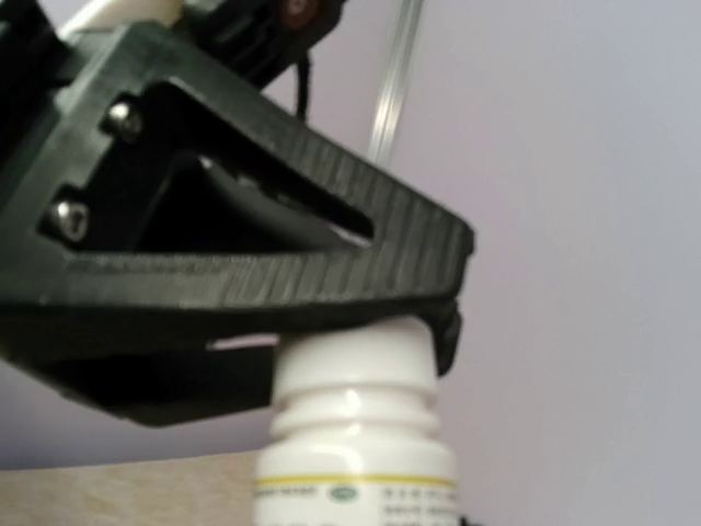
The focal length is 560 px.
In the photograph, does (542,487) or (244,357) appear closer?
(244,357)

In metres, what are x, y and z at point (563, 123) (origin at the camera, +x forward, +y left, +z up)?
(0.700, -0.289, 0.185)

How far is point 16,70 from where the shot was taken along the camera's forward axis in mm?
94

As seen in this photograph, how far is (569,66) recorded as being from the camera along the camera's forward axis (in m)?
0.70

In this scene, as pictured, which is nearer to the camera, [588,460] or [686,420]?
[686,420]

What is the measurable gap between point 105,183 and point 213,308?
31 millimetres

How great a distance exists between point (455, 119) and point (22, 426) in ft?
2.47

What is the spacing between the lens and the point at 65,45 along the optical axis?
0.10 metres

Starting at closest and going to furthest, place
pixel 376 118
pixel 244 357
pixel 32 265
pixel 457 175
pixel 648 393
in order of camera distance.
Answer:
pixel 32 265, pixel 244 357, pixel 648 393, pixel 457 175, pixel 376 118

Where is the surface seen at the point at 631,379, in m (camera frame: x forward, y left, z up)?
(0.597, -0.331, -0.134)

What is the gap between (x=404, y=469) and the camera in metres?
0.08

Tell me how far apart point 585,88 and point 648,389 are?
386 millimetres

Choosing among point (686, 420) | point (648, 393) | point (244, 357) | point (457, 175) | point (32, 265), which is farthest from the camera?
point (457, 175)

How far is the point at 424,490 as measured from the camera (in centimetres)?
7.6

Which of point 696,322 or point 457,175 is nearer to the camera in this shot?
point 696,322

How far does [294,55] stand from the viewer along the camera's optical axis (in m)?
0.17

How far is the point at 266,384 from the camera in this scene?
122 mm

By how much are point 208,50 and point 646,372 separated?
612 mm

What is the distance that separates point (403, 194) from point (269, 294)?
28 millimetres

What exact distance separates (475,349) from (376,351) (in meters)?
0.71

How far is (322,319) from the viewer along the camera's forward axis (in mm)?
84

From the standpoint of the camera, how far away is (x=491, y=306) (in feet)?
2.48

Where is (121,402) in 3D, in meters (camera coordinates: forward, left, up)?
(0.120, 0.051, -0.032)
